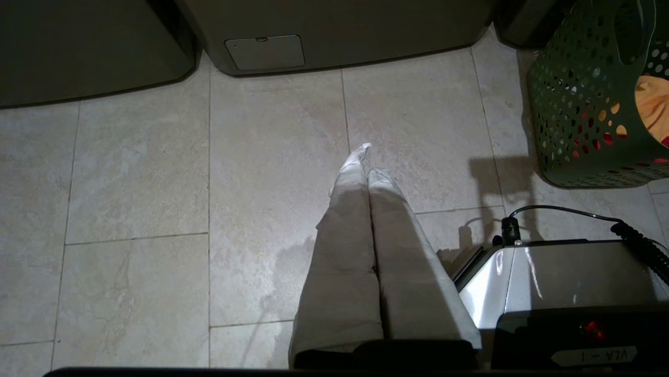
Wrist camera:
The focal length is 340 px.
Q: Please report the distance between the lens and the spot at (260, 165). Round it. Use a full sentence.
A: Relative to the camera, the spot at (260, 165) sits at a depth of 84 centimetres.
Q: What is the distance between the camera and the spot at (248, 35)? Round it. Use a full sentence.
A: The distance from the camera to the spot at (248, 35) is 72 centimetres.
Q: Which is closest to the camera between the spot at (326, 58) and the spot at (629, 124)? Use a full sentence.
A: The nearer to the camera, of the spot at (326, 58) and the spot at (629, 124), is the spot at (629, 124).
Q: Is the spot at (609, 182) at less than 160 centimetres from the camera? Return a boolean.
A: true
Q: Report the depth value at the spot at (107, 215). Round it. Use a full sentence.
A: Along the camera's viewing axis, the spot at (107, 215) is 82 centimetres out.
